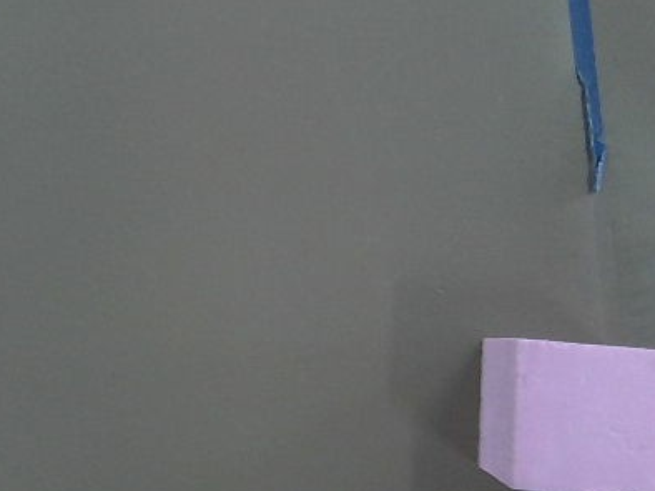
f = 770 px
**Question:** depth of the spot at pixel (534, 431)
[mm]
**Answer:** It's about 309 millimetres away.

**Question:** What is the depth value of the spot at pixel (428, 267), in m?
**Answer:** 0.375 metres.

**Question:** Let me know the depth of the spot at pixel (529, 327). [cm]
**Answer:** Estimated at 37.4 centimetres.

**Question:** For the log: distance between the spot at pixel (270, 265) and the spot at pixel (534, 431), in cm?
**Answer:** About 14.1 centimetres, straight-line.

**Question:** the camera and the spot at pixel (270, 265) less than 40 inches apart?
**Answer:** yes

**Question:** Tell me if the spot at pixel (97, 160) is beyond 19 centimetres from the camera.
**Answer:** yes

